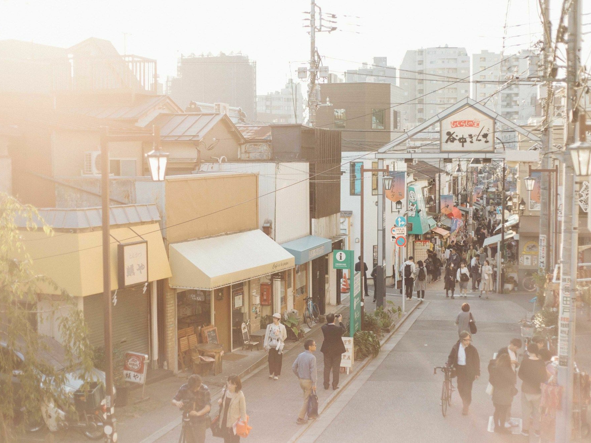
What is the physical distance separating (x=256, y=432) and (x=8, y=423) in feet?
14.7

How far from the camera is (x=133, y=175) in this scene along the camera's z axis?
1829 cm

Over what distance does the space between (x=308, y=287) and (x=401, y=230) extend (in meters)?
4.26

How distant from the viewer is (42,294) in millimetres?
10444

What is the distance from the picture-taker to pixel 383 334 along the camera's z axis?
20646 mm

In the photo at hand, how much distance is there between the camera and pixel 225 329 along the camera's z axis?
59.8 feet

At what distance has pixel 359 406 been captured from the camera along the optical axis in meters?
13.2

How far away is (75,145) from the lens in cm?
1749

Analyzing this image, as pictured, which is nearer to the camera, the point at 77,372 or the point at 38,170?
the point at 77,372

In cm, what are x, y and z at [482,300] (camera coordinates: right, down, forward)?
(852, 361, 2913)

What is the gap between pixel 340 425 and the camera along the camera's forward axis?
1202 centimetres

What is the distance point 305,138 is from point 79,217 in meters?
12.4

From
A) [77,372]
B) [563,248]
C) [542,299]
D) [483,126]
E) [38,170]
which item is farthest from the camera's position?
[483,126]

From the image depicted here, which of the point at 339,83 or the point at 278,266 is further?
the point at 339,83

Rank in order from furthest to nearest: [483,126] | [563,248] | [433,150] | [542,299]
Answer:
[433,150] → [483,126] → [542,299] → [563,248]

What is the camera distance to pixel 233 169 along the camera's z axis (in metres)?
21.8

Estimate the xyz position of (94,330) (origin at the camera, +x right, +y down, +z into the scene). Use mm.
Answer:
(-4183, 2283, 13517)

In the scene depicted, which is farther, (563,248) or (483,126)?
(483,126)

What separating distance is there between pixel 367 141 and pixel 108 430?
1587 inches

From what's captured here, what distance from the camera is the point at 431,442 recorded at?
10796 mm

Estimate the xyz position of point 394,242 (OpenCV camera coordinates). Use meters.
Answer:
(4.37, 0.92, 28.19)

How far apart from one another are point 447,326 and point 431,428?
1145cm

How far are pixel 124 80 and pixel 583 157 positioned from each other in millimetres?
19642
